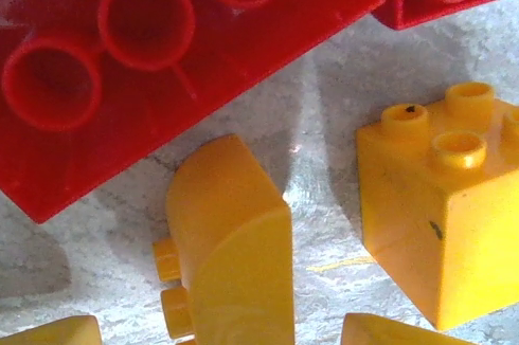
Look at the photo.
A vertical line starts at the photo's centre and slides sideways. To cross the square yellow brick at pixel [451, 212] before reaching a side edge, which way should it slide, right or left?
right
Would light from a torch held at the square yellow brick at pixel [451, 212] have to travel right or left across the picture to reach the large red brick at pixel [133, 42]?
left
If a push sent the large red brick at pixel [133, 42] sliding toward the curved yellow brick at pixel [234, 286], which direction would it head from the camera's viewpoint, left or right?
right
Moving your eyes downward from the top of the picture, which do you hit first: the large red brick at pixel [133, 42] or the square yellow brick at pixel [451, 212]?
the large red brick
